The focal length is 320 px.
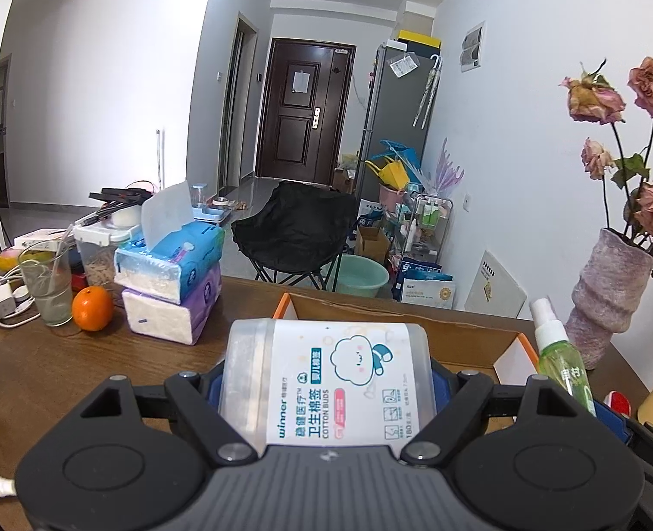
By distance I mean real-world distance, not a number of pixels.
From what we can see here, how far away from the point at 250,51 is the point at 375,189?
93.80 inches

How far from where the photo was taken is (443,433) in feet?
0.209

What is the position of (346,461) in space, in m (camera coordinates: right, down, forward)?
(0.004, 0.038, 0.055)

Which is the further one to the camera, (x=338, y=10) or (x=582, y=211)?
(x=338, y=10)

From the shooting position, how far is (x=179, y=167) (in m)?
2.382

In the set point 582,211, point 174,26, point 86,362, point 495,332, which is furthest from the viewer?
point 174,26

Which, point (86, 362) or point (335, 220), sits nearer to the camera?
point (86, 362)

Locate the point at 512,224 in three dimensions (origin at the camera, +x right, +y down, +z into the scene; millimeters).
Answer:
(785, -180, 1199)

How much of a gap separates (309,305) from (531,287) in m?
0.983

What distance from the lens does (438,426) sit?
0.219ft

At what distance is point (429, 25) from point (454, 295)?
9.603ft

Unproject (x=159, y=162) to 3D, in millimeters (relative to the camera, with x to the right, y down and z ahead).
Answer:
(-1377, -859, 2322)

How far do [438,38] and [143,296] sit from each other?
130.35 inches

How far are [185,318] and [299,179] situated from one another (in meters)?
4.446

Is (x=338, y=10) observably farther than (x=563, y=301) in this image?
Yes

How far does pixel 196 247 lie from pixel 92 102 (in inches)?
117.97

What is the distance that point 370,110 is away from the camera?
8.554 ft

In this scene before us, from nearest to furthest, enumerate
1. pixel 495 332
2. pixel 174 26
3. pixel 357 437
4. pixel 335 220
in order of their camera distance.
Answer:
1. pixel 357 437
2. pixel 495 332
3. pixel 335 220
4. pixel 174 26

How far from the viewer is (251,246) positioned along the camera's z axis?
1.480m

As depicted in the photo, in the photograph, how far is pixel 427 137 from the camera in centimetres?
259.3

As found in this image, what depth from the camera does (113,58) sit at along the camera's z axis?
6.260 ft

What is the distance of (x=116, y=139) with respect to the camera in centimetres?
224.1

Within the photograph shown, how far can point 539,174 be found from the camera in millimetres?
1018
